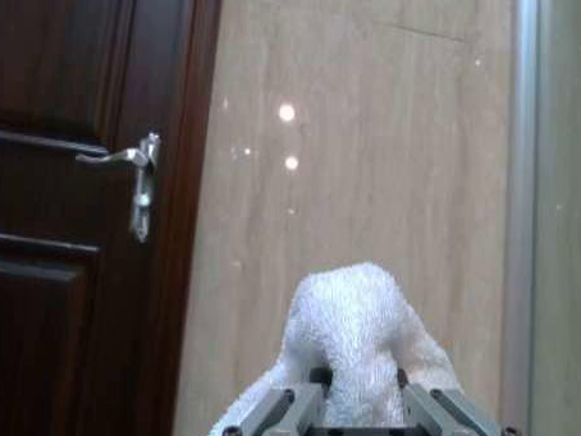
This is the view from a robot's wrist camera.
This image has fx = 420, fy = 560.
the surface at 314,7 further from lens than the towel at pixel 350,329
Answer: Yep
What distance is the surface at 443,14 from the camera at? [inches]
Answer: Approximately 28.6 in
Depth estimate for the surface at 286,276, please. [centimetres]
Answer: Approximately 66.1 cm
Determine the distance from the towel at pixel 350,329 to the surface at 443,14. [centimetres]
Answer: Approximately 67.6 cm
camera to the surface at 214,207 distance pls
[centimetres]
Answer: Approximately 67.6 cm
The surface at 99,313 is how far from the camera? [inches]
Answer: Approximately 29.4 in
